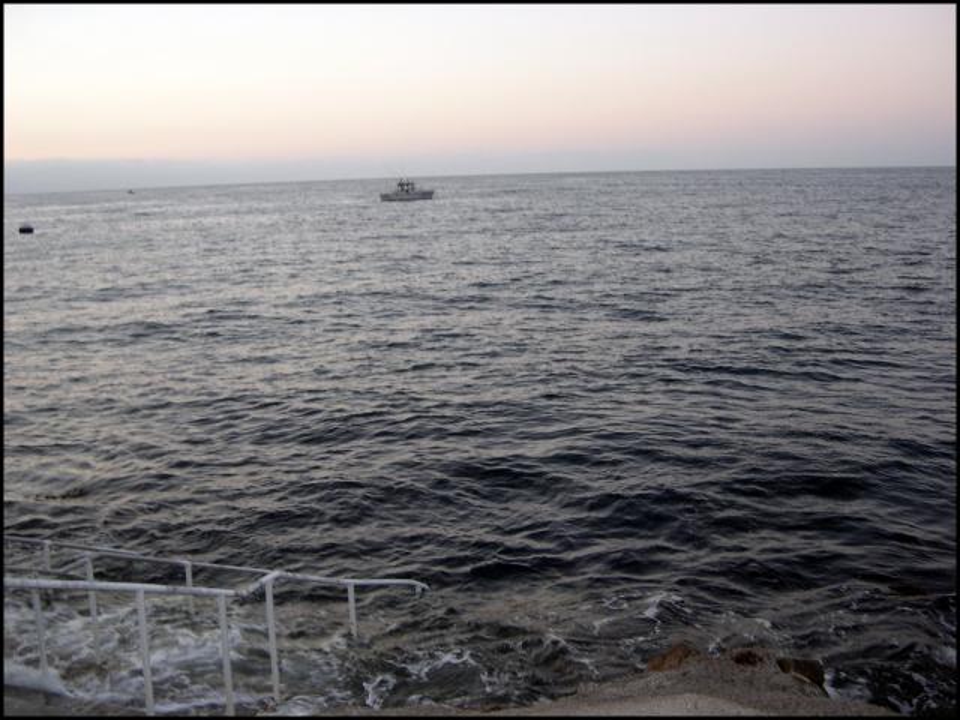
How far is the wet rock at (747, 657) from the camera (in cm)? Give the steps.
Endpoints: (730, 656), (764, 658)
True size: about 35.6 cm
Size in the image = sqrt((764 - 730)^2 + (658 - 656)^2) = 34 px
Focal length: about 770 px
Distance from the camera = focal length * true size / size in the image = 770 * 35.6 / 34 = 806.2 cm
